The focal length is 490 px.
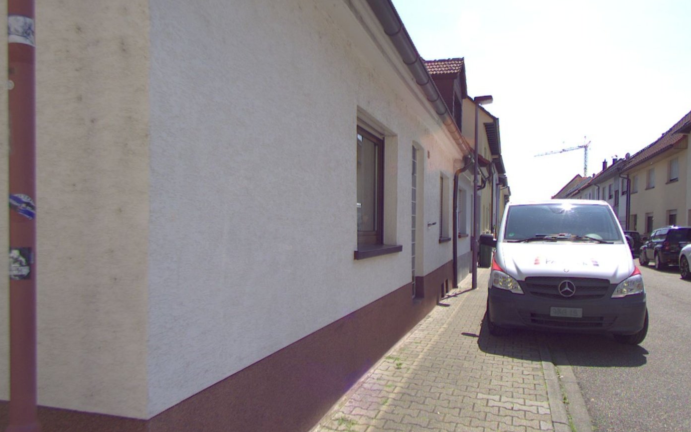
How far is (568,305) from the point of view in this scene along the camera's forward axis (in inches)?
222

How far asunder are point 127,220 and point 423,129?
20.0ft

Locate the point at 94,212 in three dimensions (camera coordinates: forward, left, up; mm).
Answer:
(2111, 1037, 13)

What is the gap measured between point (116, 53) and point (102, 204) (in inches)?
23.3

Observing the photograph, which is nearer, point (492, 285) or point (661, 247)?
point (492, 285)

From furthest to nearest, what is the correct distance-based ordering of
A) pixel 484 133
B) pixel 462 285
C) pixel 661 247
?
pixel 484 133 > pixel 661 247 > pixel 462 285

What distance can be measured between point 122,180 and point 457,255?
34.5 ft

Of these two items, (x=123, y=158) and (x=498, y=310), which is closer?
(x=123, y=158)

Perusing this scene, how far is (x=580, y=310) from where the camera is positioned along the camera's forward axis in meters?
5.60

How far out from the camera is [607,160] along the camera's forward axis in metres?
65.1

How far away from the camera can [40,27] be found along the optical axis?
1.78 meters

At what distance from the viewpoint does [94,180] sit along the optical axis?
212cm

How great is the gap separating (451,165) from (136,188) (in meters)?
9.83

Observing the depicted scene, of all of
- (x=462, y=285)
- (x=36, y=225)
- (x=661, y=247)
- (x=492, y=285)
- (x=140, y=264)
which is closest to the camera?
(x=36, y=225)

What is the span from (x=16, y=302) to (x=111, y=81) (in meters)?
1.03

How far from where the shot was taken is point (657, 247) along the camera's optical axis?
1840cm

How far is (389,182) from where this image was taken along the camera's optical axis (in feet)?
20.1

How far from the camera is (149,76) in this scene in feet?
6.73

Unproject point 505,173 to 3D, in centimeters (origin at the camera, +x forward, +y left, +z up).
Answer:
(4185, -1373, 350)

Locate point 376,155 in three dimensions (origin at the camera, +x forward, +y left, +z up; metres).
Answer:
(6.07, -0.40, 0.71)

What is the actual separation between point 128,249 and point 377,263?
11.1 feet

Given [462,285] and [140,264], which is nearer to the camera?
[140,264]

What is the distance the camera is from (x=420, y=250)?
7752mm
